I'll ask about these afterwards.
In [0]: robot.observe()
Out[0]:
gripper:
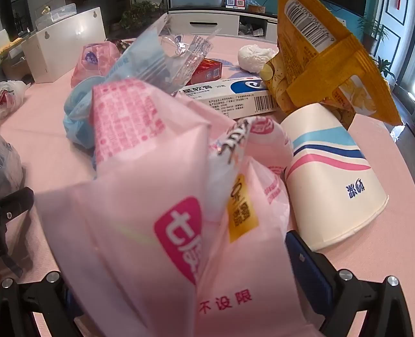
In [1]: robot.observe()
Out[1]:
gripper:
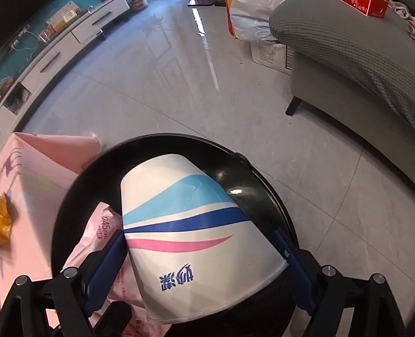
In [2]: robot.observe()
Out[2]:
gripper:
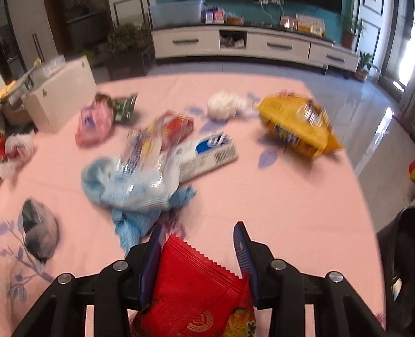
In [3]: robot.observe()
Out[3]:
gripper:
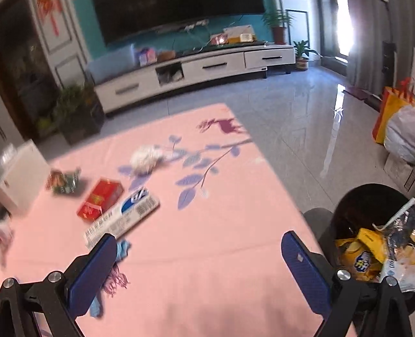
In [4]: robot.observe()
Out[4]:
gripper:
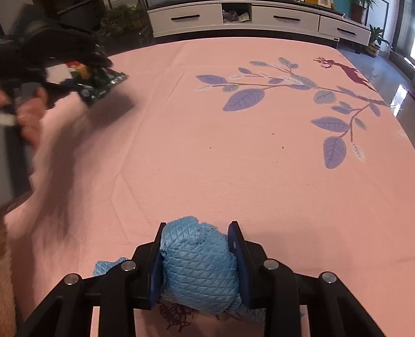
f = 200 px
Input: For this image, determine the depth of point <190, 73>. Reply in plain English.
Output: The range from the camera to point <190, 73> is 25.6 cm.
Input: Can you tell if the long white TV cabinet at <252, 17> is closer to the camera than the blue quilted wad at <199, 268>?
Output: No
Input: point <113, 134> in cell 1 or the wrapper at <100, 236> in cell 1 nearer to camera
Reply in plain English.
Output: Of point <113, 134> in cell 1 and the wrapper at <100, 236> in cell 1, the one in front from the camera's view is the wrapper at <100, 236> in cell 1.
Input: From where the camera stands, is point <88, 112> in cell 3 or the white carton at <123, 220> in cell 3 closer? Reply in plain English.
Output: Between point <88, 112> in cell 3 and the white carton at <123, 220> in cell 3, the one more in the foreground is the white carton at <123, 220> in cell 3.
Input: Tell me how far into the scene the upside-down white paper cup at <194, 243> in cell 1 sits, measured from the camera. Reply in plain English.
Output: The upside-down white paper cup at <194, 243> in cell 1 lies at roughly 8.7 cm from the camera.
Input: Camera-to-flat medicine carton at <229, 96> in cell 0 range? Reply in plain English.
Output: Along the camera's viewing axis, the flat medicine carton at <229, 96> in cell 0 is 16.4 cm out.
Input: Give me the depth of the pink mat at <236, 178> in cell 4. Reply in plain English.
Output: From where the picture was taken, the pink mat at <236, 178> in cell 4 is about 15.2 cm away.
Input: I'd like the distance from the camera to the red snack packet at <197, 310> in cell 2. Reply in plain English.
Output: The distance between the camera and the red snack packet at <197, 310> in cell 2 comes out to 7.1 cm.
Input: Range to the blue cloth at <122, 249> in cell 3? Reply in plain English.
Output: The camera is separated from the blue cloth at <122, 249> in cell 3 by 25.5 cm.
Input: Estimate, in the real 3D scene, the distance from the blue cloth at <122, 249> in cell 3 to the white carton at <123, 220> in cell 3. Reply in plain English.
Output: The blue cloth at <122, 249> in cell 3 and the white carton at <123, 220> in cell 3 sit about 4.4 cm from each other.
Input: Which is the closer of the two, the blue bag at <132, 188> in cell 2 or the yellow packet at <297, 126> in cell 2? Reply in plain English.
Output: Comparing the blue bag at <132, 188> in cell 2 and the yellow packet at <297, 126> in cell 2, the smaller distance from the camera belongs to the blue bag.
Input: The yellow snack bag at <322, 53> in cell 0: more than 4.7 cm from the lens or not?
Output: Yes
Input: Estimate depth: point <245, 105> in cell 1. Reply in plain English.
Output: The estimated depth of point <245, 105> in cell 1 from the camera is 69.8 cm.
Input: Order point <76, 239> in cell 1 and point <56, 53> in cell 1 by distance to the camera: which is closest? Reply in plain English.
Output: Between point <76, 239> in cell 1 and point <56, 53> in cell 1, the lens is nearest to point <76, 239> in cell 1.
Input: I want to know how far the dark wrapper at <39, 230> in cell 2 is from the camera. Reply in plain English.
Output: The camera sees the dark wrapper at <39, 230> in cell 2 at a depth of 16.8 cm.
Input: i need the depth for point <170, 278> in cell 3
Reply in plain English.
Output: From where the picture was taken, point <170, 278> in cell 3 is about 21.8 cm away.
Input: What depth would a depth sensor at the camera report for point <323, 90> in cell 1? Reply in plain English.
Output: Seen from the camera, point <323, 90> in cell 1 lies at a depth of 43.8 cm.
